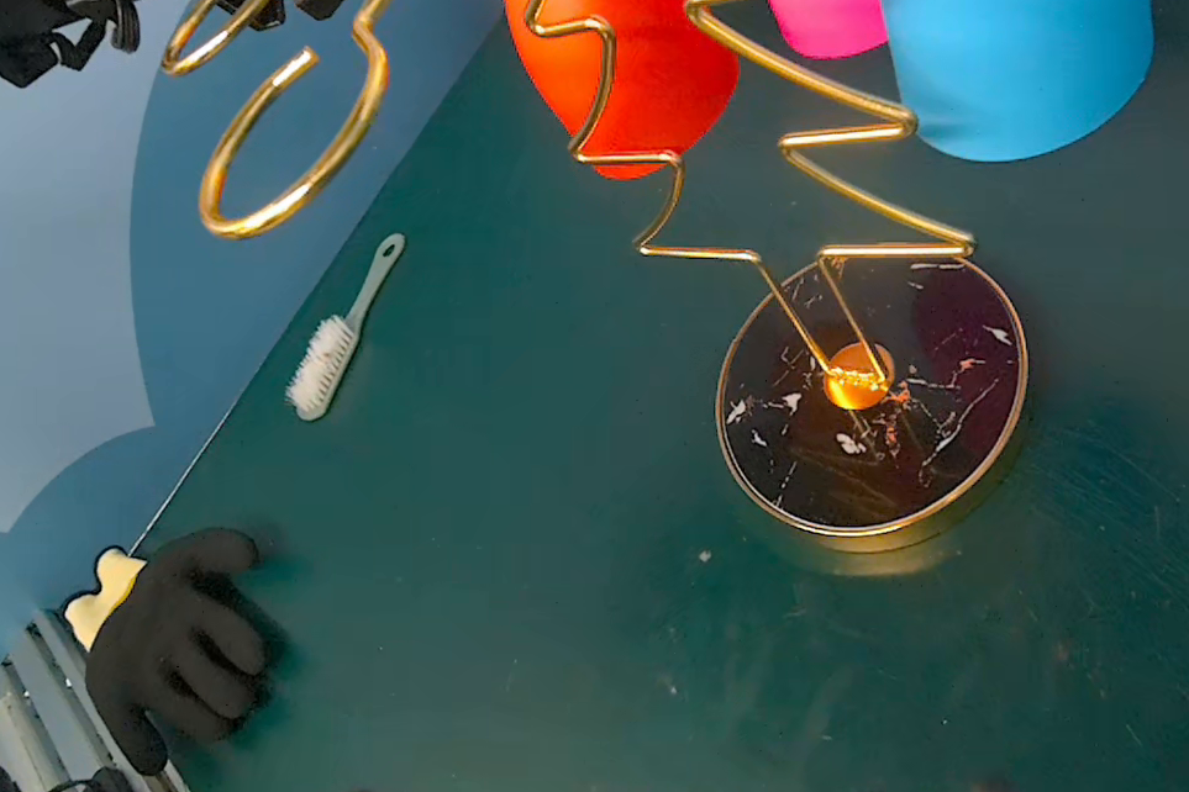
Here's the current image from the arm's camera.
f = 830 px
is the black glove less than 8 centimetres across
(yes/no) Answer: No.
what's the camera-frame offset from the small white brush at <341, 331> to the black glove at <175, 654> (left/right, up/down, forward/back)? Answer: 5.8 centimetres to the left / 20.4 centimetres down / 13.6 centimetres back.
